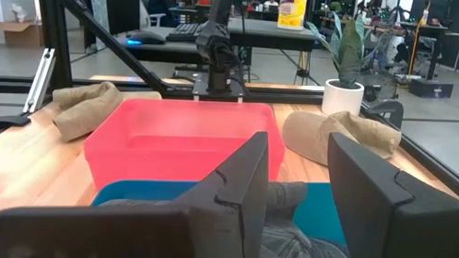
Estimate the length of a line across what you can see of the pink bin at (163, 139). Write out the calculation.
Physical size ≈ 26.0 cm
Opposite edges: (84, 146), (280, 135)
Size in the image = √((280 - 84)² + (146 - 135)²) = 196 px
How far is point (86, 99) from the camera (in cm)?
57.9
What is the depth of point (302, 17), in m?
1.194
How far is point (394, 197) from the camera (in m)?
0.062
